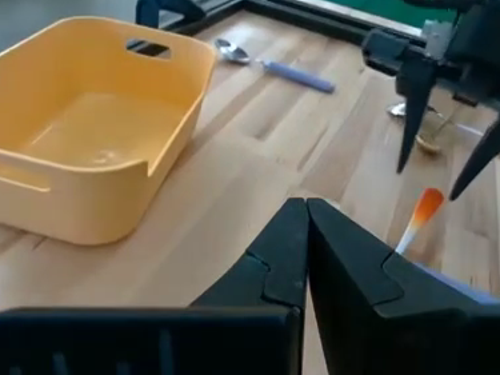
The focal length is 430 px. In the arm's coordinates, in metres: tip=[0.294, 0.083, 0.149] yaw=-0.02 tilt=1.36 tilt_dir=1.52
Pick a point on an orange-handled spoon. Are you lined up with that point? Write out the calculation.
Orange-handled spoon: pixel (430, 202)
Spot straight below the gripper: below the picture
Offset right in the picture ~ 0.150 m
Offset up in the picture ~ 0.202 m
Picture right, in the arm's axes = (cos(yaw), sin(yaw)) = (cos(-0.02), sin(-0.02)) = (1.000, -0.020)
Picture up, in the arm's axes = (-sin(yaw), cos(yaw)) = (0.020, 1.000)
Move = offset right * picture right + offset up * picture up = 0.150 * (1.000, -0.020) + 0.202 * (0.020, 1.000) = (0.154, 0.199) m
Goal = tip + move = (0.294, 0.083) + (0.154, 0.199) = (0.448, 0.282) m
Distance to move = sqrt(0.154**2 + 0.199**2) = 0.252 m
Lined up (within 0.02 m)? 0.252 >= 0.02, so no
